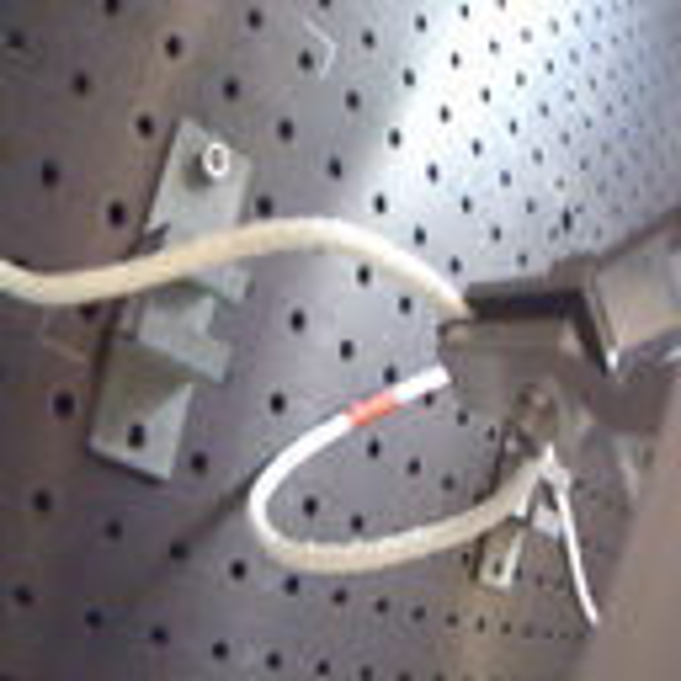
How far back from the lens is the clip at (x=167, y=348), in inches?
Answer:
Approximately 6.0 inches.
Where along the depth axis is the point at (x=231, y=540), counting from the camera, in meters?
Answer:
Somewhere near 0.196 meters.
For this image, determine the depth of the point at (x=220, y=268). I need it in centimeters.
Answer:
It's roughly 16.2 centimeters from the lens.
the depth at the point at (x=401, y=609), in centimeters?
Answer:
It's about 24.7 centimeters away.
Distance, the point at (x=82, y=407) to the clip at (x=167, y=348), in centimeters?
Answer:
About 3.8 centimeters.
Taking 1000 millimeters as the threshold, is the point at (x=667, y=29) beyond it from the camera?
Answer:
no
